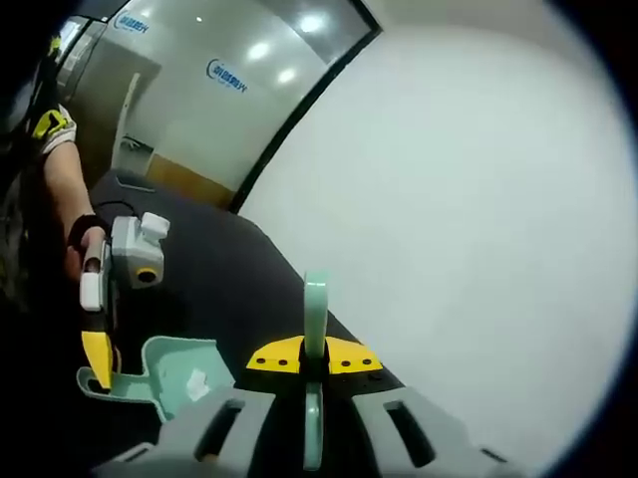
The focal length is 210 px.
The spot at (250, 399) — depth? Give it in millimetres.
48

I want to know how far the spot at (145, 236) is from the camera. Give it in millimetres.
175

Please report the distance between the lens and the spot at (165, 386). Give it in millimetres.
147

Less than 1300 millimeters between the lens and the spot at (330, 92)? (Y/N)
Y

Depth-wise, how much farther is the spot at (162, 170) than the spot at (171, 341)? Give it in millimetres.
588

How far away does the spot at (345, 307) sit from the point where this was shot? Give it in millimetres.
588

